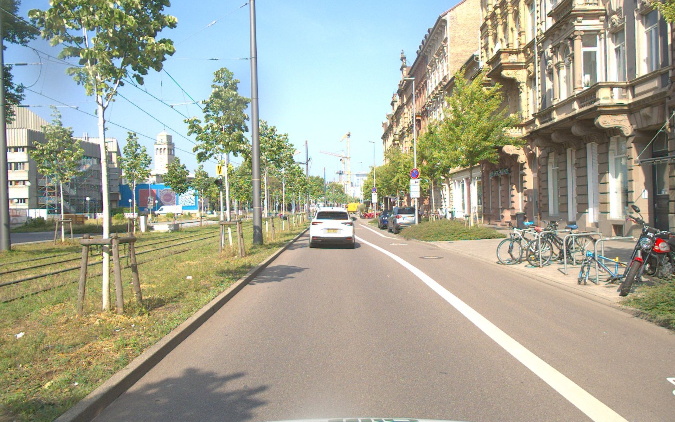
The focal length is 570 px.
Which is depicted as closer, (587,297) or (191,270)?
(587,297)

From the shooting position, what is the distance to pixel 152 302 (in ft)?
28.7

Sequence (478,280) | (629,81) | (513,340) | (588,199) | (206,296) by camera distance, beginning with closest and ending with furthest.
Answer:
(513,340)
(206,296)
(478,280)
(629,81)
(588,199)

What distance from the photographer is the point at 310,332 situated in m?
7.13

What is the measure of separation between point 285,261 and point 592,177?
1535cm

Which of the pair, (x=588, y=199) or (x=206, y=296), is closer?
(x=206, y=296)

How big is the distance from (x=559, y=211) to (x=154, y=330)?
1048 inches

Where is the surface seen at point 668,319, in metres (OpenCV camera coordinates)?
(4.32, 1.41, 7.52)

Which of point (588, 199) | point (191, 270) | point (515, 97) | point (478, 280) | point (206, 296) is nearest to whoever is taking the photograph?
point (206, 296)

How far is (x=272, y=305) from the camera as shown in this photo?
9.14 metres

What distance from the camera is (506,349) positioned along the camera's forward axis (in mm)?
6272

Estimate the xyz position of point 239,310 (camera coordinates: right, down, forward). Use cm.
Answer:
(-157, 149, 860)

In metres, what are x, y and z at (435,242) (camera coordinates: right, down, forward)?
(4.01, 1.45, 24.68)

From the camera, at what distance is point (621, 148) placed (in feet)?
74.7

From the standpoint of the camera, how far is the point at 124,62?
7.46 m

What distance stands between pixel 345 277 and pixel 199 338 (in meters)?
6.32

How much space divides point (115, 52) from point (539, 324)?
6656mm

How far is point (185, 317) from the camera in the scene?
748 cm

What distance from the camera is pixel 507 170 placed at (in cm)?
3572

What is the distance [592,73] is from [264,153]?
599 inches

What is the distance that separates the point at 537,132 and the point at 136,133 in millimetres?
25143

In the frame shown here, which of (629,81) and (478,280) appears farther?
(629,81)

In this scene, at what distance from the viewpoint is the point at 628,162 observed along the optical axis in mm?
21329
